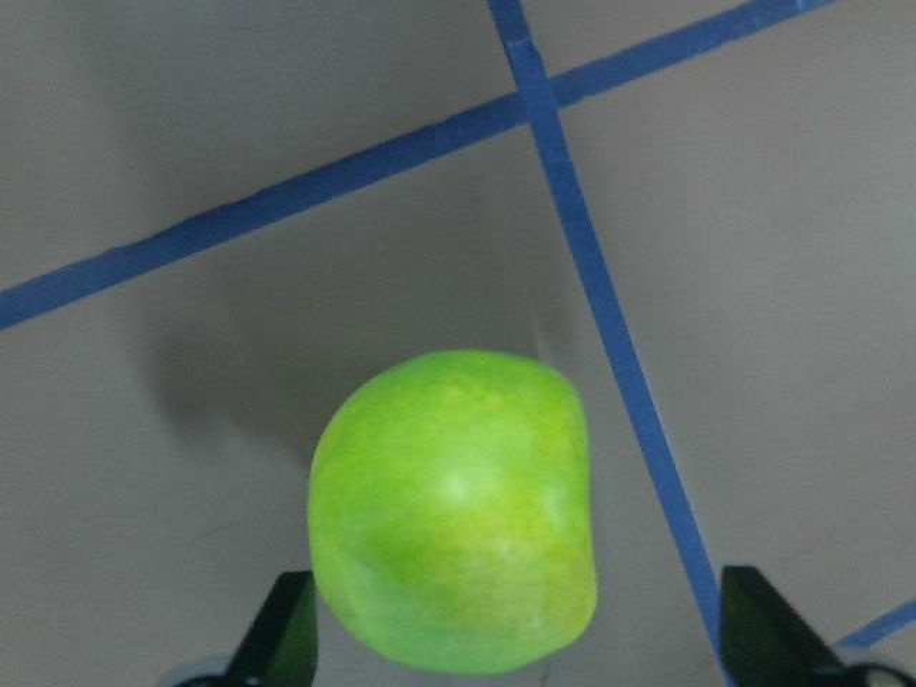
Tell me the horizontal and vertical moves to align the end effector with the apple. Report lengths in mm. Left by 15 millimeters / up by 22 millimeters.
